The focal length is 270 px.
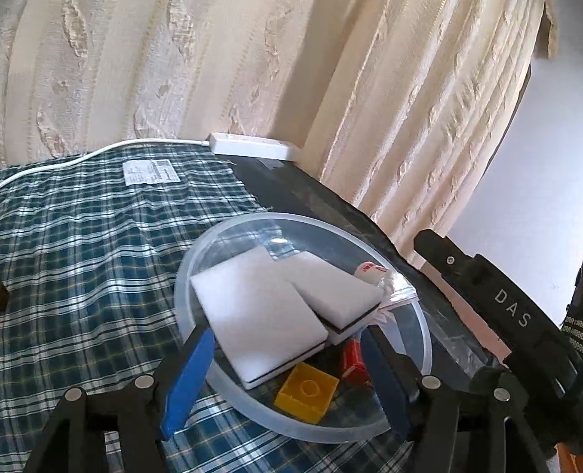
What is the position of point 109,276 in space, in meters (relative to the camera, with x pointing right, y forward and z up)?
(-0.148, 0.177, -0.029)

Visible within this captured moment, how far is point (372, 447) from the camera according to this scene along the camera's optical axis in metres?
0.143

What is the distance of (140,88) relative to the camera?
0.306 metres

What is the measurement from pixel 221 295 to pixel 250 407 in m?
0.075

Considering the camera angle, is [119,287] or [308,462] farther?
[119,287]

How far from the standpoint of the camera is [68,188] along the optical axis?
24.7 cm

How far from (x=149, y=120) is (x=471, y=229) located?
266.1 centimetres

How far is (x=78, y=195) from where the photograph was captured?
24.6 centimetres

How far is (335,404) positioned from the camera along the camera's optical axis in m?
0.167

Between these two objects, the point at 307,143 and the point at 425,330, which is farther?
the point at 307,143

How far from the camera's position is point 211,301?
0.532 feet

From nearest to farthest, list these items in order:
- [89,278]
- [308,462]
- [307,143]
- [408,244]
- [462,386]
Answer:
[308,462], [89,278], [462,386], [307,143], [408,244]

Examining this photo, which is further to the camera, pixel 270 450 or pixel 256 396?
pixel 256 396

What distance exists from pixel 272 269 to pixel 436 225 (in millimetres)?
1291

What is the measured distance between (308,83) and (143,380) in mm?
531

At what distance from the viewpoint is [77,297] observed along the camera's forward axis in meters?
0.157

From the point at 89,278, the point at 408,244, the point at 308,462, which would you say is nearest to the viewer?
the point at 308,462

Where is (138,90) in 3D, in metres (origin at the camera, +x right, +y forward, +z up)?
(-0.228, 0.307, 0.228)

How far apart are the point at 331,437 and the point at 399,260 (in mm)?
293

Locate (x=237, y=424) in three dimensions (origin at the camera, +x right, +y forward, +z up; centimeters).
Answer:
(-3.4, 13.4, -11.9)

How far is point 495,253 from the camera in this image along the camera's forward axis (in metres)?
1.981

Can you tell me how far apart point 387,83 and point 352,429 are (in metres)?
0.591

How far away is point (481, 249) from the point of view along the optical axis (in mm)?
2085
